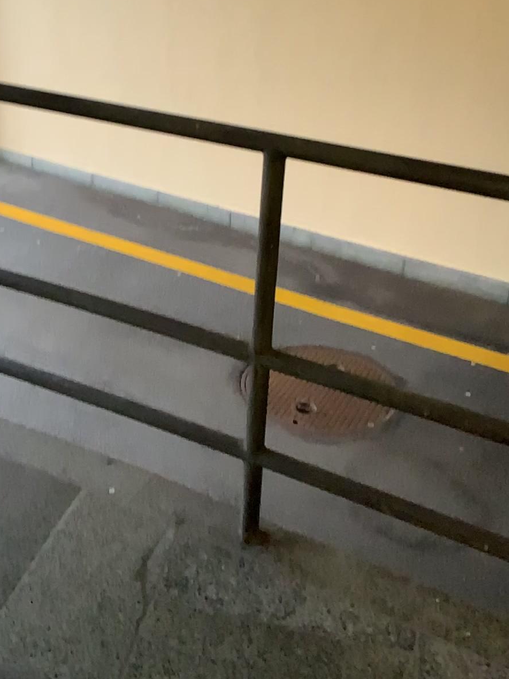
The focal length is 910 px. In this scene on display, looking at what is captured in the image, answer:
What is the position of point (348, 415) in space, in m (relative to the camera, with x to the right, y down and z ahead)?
(0.43, 0.34, 4.24)

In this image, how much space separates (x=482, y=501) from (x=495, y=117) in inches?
89.5

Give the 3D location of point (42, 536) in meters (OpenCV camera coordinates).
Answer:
(-0.47, 0.44, 2.06)

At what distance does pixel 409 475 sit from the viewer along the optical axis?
3.80 meters

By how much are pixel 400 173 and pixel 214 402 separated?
2780mm

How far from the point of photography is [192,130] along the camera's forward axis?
177cm

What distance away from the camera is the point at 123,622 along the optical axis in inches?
73.0

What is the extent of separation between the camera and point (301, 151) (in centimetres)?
159

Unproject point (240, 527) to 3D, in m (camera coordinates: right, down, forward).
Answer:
(-0.03, 0.43, 2.14)

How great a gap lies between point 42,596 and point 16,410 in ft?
6.41

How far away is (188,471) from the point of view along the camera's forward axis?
3.49 metres

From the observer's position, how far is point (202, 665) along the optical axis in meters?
1.78

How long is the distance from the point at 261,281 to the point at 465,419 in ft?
1.48

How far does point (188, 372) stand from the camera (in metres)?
4.46

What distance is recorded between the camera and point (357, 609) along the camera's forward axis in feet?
6.33

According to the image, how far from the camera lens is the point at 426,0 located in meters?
4.89
